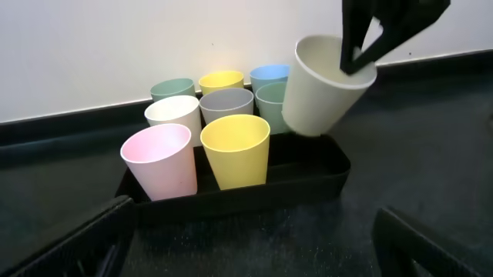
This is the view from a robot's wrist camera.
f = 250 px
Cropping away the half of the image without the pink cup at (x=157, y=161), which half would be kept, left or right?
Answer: left
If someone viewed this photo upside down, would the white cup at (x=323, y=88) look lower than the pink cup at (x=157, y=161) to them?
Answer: yes
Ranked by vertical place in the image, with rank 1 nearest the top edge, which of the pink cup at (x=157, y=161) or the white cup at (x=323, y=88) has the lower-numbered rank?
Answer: the white cup
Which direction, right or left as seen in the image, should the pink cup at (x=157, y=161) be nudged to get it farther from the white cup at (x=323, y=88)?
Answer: left
